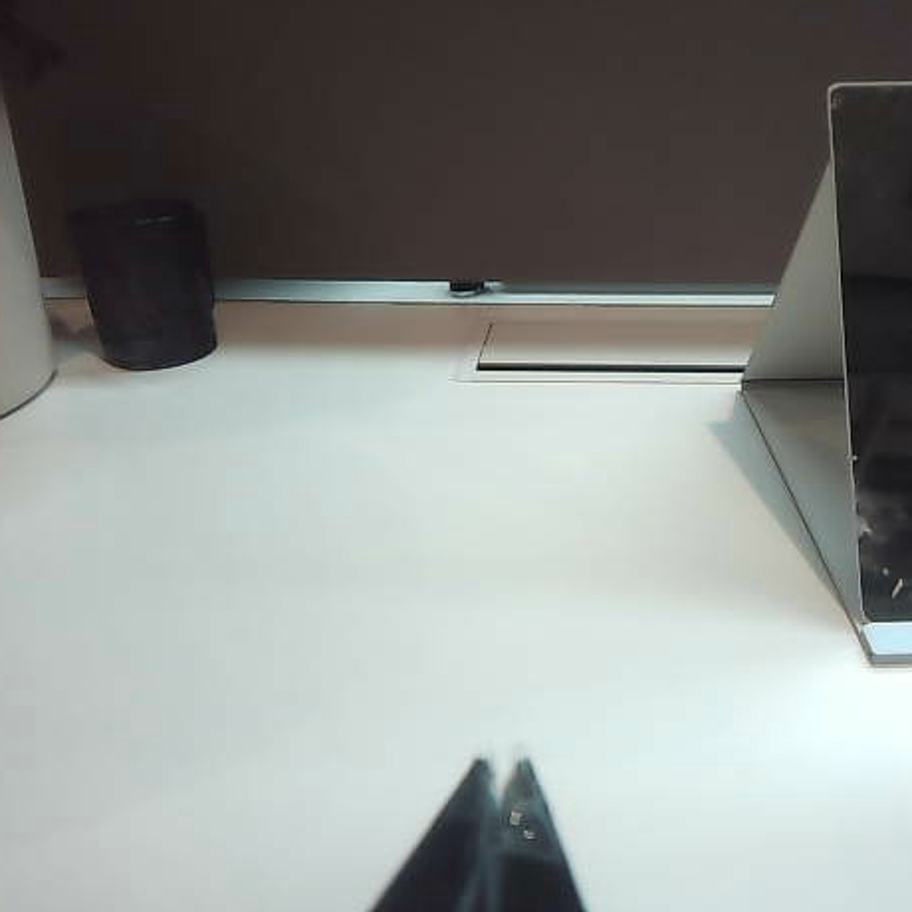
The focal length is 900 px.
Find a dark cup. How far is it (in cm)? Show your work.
Pixel: (145, 280)
Endpoints: (133, 201), (157, 369)
Size in the image = √((157 − 133)² + (369 − 201)²) = 170 px
Physical size ≈ 10.9 cm
Distance = focal length × physical size / size in the image = 900 × 10.9 / 170 = 57.7 cm
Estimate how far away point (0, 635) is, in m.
0.361
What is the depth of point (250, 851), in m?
0.273
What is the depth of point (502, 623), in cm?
36.7
